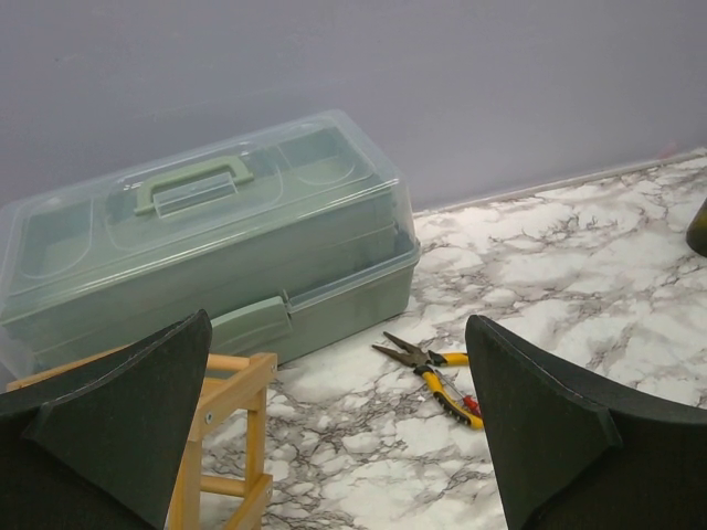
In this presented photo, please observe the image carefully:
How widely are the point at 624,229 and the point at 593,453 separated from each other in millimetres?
688

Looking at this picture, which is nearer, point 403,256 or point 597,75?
point 403,256

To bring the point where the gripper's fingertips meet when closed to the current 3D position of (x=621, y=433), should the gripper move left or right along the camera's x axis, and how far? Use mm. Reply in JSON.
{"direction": "right", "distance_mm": 46}

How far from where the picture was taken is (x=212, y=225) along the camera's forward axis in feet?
1.336

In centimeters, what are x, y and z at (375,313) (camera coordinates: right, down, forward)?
(2.2, 5.3, 53.9)

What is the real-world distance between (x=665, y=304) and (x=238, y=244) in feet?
1.737

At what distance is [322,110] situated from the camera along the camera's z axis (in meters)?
0.572

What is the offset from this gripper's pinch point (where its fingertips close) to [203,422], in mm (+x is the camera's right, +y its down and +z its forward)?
(-81, 68, 98)

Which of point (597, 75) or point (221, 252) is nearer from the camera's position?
point (221, 252)

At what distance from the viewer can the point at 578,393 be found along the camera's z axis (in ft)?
0.265

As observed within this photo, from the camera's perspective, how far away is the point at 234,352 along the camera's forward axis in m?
0.450

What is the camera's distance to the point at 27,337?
0.377 m

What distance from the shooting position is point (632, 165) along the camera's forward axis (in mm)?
754

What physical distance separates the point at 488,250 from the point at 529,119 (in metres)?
0.210

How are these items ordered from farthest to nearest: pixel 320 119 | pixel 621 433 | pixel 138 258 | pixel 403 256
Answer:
pixel 320 119, pixel 403 256, pixel 138 258, pixel 621 433

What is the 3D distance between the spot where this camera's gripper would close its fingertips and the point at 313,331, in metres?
0.364

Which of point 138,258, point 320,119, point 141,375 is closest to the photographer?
point 141,375

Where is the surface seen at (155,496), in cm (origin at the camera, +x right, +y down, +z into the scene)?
(-5.1, 5.7, 10.9)

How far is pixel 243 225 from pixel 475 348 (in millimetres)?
309

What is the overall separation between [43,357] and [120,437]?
387 mm

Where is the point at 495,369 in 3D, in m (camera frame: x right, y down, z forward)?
(0.038, 0.027, 0.119)

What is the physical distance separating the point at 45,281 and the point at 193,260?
0.418 ft

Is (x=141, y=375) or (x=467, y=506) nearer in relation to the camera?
(x=141, y=375)

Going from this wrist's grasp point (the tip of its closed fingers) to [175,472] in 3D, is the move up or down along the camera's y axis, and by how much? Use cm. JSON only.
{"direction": "down", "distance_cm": 3.8}

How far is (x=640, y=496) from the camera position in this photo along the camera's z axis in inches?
2.45

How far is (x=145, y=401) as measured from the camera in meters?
0.104

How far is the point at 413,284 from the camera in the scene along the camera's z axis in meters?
0.611
